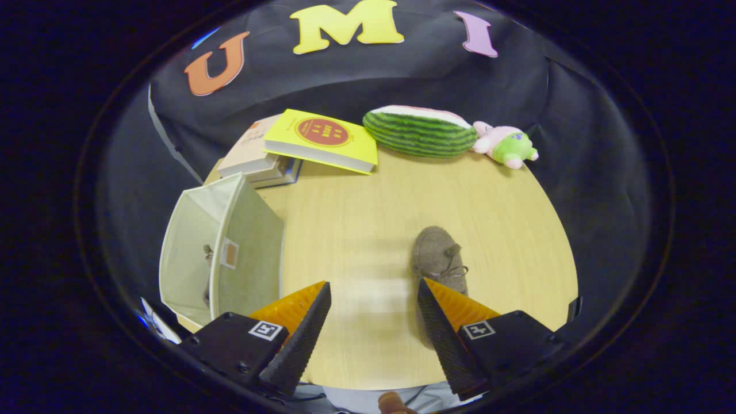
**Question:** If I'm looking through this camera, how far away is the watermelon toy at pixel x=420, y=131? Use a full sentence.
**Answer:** The watermelon toy at pixel x=420, y=131 is at a depth of 14.7 inches.

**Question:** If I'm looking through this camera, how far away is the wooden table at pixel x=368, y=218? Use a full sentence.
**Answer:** The wooden table at pixel x=368, y=218 is at a depth of 14.7 inches.

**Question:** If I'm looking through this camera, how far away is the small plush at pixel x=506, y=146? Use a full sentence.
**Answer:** The small plush at pixel x=506, y=146 is at a depth of 14.1 inches.

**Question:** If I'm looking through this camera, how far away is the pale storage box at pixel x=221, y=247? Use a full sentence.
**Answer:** The pale storage box at pixel x=221, y=247 is at a depth of 6.9 inches.

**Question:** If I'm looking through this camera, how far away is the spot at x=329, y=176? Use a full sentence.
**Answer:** The spot at x=329, y=176 is at a depth of 18.2 inches.

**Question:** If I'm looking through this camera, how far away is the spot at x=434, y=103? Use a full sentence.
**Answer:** The spot at x=434, y=103 is at a depth of 21.7 inches.

